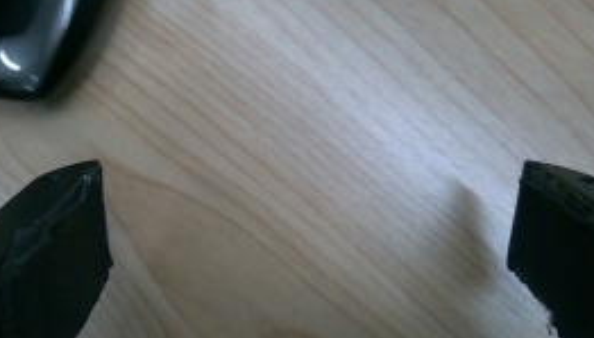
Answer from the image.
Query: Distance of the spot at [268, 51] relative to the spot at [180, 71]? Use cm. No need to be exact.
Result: Around 2 cm.
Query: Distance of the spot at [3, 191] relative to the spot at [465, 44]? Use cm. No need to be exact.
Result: Around 12 cm.
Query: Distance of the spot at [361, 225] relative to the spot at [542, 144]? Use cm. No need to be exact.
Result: Around 5 cm.
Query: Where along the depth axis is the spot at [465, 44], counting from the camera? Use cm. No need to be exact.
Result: Around 12 cm.
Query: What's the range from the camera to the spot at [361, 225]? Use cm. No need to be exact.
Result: Around 12 cm.
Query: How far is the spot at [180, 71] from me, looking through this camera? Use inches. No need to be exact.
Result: Around 5 in.
